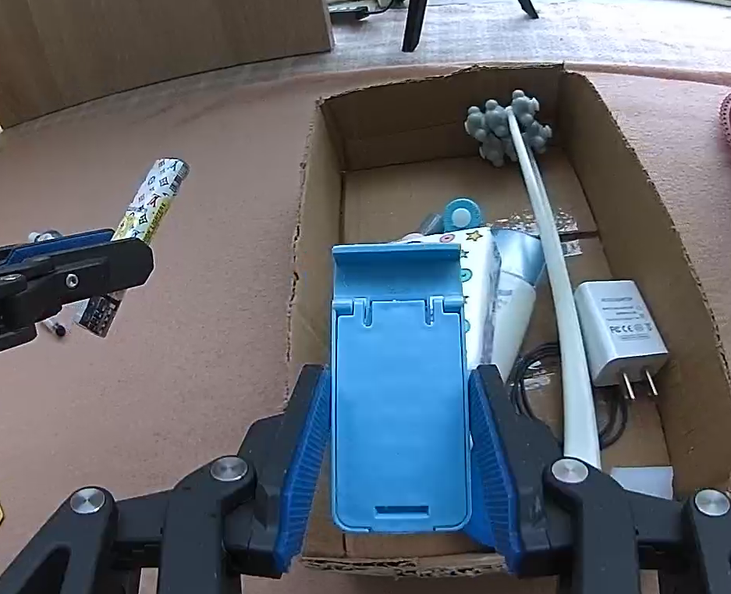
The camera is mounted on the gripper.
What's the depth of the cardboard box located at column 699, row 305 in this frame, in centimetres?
16.2 centimetres.
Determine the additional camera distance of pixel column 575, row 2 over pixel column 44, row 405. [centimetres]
14.1 centimetres.
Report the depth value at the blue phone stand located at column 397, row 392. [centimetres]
11.9 centimetres.
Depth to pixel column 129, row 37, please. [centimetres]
43.7 centimetres.
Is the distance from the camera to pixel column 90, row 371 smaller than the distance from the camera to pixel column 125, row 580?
No.
